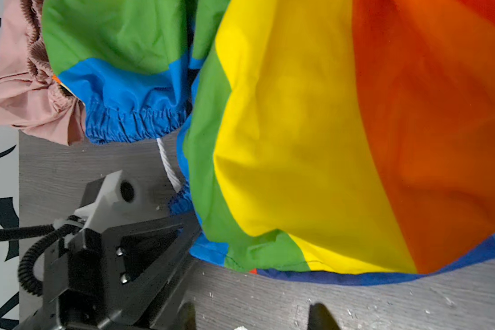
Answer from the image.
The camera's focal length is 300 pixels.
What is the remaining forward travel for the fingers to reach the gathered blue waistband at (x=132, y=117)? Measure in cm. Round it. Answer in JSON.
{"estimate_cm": 15}
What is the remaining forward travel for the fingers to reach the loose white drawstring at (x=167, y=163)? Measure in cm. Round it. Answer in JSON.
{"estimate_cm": 20}
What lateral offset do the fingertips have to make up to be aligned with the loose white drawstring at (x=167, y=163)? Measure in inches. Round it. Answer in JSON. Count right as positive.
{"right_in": -4}
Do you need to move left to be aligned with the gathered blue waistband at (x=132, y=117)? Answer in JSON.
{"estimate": true}
